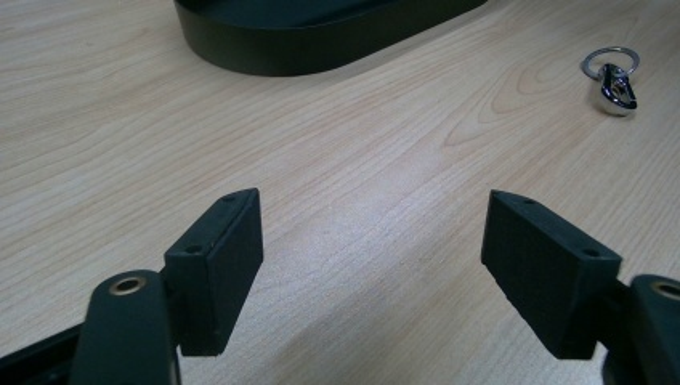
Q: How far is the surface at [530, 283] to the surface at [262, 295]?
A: In the real scene, the surface at [530, 283] and the surface at [262, 295] are separated by 3.6 in, point to point.
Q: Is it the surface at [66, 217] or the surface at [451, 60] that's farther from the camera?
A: Given the surface at [66, 217] and the surface at [451, 60], the farther one from the lens is the surface at [451, 60].
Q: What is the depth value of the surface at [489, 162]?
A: Seen from the camera, the surface at [489, 162] lies at a depth of 7.1 in.
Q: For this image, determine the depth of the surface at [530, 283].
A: The surface at [530, 283] is at a depth of 3.1 in.
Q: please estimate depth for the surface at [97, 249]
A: Along the camera's viewing axis, the surface at [97, 249] is 5.7 in out.
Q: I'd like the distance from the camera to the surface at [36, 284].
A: The distance between the lens and the surface at [36, 284] is 5.3 in.
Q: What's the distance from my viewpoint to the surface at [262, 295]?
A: The surface at [262, 295] is at a depth of 5.2 in.
